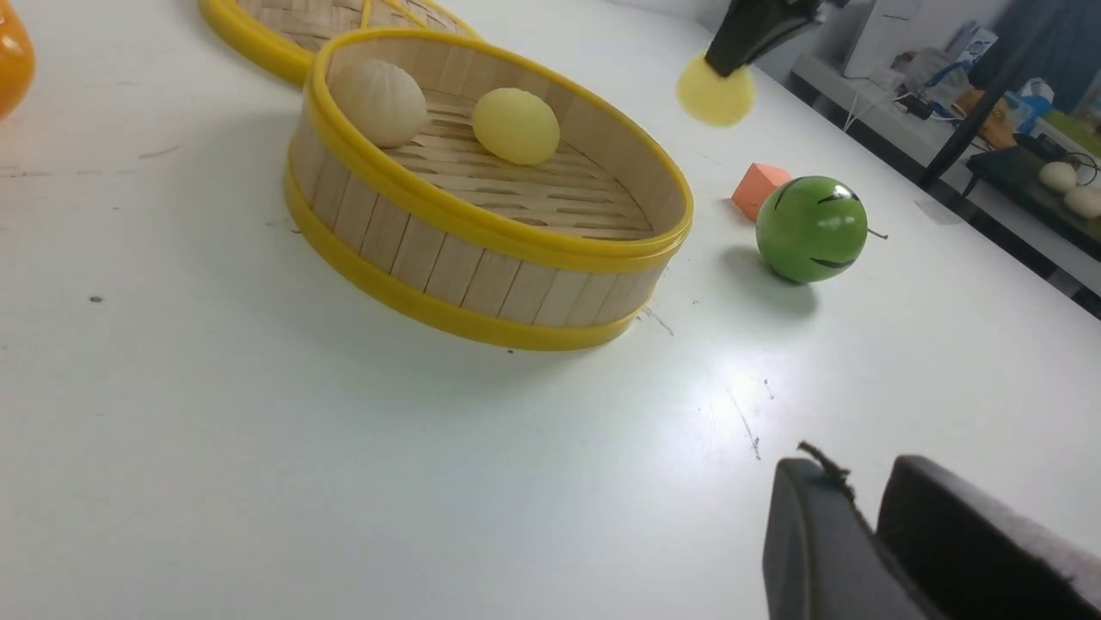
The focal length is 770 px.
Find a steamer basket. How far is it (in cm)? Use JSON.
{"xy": [513, 252], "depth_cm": 35.4}
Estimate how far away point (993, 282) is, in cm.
79.2
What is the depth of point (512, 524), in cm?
30.6
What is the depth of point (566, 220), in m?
0.45
